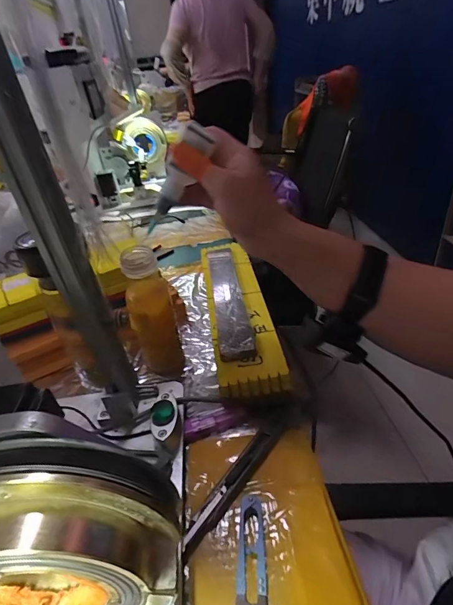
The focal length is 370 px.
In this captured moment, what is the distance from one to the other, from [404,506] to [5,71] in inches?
23.21

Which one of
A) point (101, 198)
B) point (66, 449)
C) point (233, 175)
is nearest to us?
point (66, 449)

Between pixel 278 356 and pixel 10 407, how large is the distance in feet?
0.882

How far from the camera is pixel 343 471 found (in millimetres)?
1229

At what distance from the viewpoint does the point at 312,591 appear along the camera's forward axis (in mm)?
267

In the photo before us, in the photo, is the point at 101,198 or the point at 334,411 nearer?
the point at 101,198

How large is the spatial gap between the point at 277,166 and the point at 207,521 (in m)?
2.134

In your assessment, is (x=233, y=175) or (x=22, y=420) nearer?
(x=22, y=420)

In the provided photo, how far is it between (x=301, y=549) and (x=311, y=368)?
96.0 centimetres

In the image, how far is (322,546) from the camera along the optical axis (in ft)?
0.958

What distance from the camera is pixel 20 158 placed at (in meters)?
0.247

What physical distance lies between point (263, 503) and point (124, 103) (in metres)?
1.804

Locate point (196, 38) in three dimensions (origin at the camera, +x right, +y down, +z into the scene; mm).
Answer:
(-192, -1662, 2312)

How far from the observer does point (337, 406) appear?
1240 millimetres

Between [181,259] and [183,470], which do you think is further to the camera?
[181,259]

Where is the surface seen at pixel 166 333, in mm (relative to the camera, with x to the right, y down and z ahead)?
(-78, 40, 474)

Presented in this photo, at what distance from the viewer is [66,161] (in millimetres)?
953

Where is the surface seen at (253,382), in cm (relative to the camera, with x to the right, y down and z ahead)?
(3.0, 8.8, 39.9)

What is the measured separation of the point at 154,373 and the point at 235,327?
0.126m

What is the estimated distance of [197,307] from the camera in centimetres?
60.9

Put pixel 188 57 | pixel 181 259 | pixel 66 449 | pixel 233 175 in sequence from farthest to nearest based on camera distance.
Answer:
pixel 188 57 > pixel 181 259 > pixel 233 175 > pixel 66 449

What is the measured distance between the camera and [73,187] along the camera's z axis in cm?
97.5

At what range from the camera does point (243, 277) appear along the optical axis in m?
0.570
